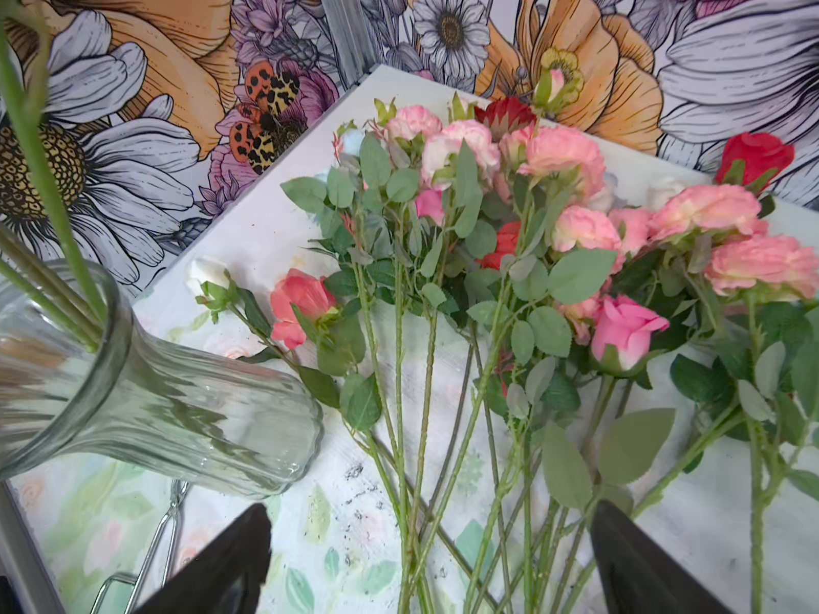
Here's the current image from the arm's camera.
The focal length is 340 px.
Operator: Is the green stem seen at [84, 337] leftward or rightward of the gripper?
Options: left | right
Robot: left
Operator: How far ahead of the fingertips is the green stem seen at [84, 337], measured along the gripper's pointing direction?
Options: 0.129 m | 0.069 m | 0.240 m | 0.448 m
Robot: 0.069 m
